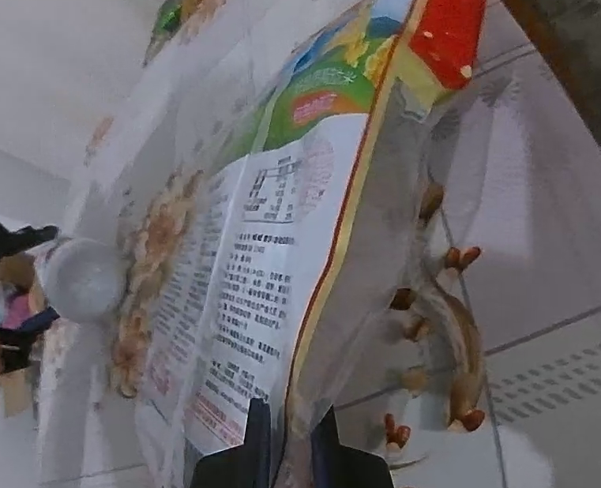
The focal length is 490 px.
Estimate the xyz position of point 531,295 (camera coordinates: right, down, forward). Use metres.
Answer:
(0.058, 0.012, 0.113)

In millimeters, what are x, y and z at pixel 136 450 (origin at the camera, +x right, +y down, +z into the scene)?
(-92, 113, 242)

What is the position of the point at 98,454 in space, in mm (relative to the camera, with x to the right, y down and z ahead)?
(-135, 136, 281)

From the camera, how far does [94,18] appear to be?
85.0 cm

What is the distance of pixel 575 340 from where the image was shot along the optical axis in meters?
0.101

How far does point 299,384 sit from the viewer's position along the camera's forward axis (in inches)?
4.41

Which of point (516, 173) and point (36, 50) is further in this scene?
point (36, 50)

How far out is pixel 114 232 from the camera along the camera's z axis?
14.34 inches

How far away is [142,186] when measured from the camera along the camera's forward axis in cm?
34.9

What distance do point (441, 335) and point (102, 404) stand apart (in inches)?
9.91

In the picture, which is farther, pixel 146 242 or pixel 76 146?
pixel 76 146

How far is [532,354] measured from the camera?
0.107m

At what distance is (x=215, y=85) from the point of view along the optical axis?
309 millimetres

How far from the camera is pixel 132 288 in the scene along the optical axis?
0.309 metres

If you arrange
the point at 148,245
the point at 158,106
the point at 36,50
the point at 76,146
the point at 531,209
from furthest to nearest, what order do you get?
the point at 76,146 → the point at 36,50 → the point at 158,106 → the point at 148,245 → the point at 531,209

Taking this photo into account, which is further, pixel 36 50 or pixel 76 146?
pixel 76 146

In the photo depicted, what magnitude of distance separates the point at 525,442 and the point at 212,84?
28.8 cm

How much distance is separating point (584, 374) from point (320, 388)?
0.209ft

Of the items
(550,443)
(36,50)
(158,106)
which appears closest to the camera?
(550,443)

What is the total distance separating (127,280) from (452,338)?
0.249 meters

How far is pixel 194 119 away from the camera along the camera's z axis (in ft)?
1.033

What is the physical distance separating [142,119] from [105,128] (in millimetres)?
129

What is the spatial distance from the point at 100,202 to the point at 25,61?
0.739m
